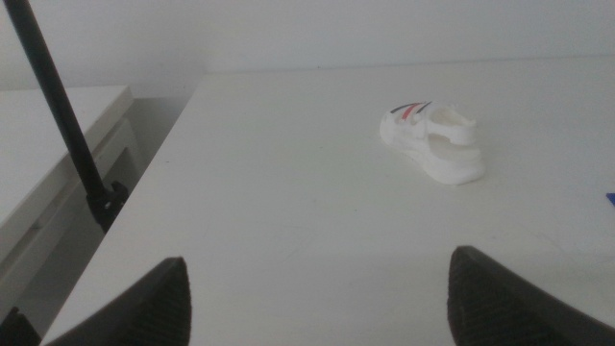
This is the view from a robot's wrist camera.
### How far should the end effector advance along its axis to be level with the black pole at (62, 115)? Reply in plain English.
The approach depth from the fingertips to the black pole at (62, 115) is about 327 mm.

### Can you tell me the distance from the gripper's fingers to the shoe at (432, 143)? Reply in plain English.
From the end effector fingertips to the shoe at (432, 143) it is 318 mm.

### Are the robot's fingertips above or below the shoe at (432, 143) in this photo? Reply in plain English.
In the photo, the robot's fingertips are below the shoe at (432, 143).

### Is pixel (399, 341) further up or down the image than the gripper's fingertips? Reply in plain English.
In the image, pixel (399, 341) appears further down.

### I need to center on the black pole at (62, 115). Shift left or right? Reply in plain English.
The black pole at (62, 115) is positioned to the gripper's left.

